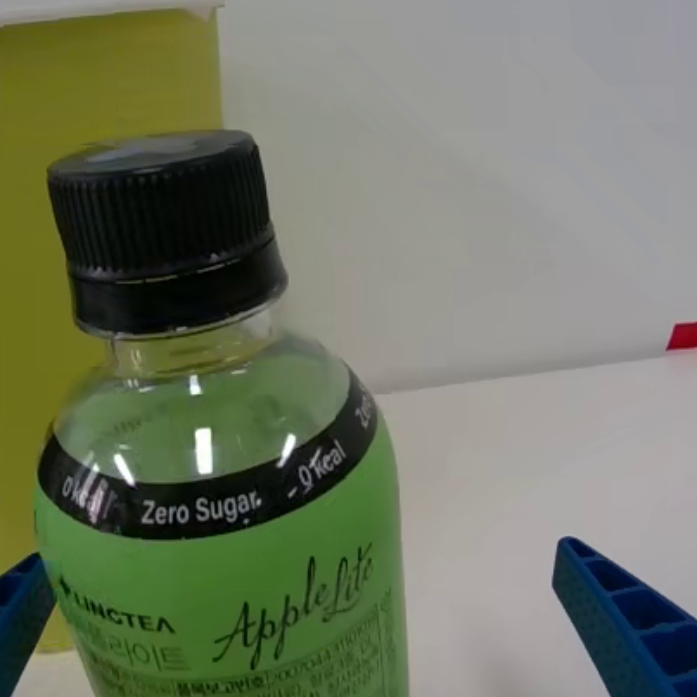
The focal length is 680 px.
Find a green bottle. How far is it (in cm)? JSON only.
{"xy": [248, 592], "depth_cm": 9.2}
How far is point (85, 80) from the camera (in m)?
0.181
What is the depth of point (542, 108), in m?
0.360
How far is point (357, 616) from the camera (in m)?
0.104
